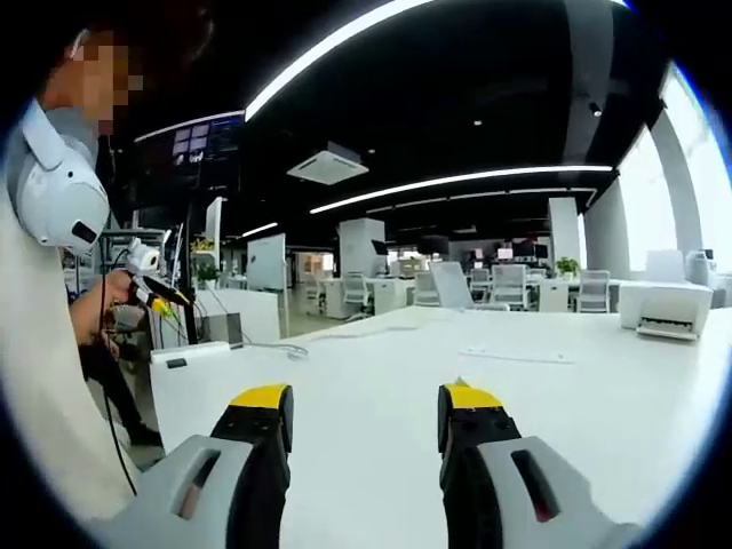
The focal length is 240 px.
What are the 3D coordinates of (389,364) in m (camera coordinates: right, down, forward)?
(0.051, 0.182, 0.487)

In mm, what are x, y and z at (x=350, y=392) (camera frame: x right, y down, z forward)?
(-24, 186, 360)

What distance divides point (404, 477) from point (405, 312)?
0.916 meters

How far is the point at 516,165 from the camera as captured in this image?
10.223ft

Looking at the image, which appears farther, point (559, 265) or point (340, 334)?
point (559, 265)

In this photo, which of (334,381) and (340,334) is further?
(340,334)

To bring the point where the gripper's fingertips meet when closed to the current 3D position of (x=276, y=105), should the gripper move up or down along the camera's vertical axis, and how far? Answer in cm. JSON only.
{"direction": "up", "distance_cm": 195.8}

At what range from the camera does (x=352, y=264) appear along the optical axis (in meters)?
5.088

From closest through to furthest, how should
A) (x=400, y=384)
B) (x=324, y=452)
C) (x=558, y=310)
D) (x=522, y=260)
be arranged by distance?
(x=324, y=452) < (x=400, y=384) < (x=558, y=310) < (x=522, y=260)

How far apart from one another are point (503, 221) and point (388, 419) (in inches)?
223.47

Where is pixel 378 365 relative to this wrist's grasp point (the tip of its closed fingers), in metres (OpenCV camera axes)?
(0.016, 0.127, 0.355)

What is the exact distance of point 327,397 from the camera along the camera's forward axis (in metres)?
0.342

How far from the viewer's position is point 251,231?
4869 millimetres

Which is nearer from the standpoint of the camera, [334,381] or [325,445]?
[325,445]

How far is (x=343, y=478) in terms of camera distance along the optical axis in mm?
171

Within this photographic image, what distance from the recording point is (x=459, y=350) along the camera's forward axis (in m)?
0.540

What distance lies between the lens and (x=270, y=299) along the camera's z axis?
206.3 centimetres

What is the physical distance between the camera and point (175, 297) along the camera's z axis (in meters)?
0.439

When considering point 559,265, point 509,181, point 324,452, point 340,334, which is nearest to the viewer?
point 324,452

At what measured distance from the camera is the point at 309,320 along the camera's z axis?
4493 mm

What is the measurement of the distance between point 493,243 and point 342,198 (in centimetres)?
348.7

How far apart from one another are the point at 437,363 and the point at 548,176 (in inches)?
200.18

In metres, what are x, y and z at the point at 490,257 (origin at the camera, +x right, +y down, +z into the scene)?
(2.816, -0.459, 4.919)

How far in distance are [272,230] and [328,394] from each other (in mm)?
5100

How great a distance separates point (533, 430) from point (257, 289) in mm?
3001

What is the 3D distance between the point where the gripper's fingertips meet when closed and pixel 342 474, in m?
0.148

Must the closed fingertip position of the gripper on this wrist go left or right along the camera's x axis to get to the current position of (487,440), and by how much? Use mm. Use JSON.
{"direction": "right", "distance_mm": 27}
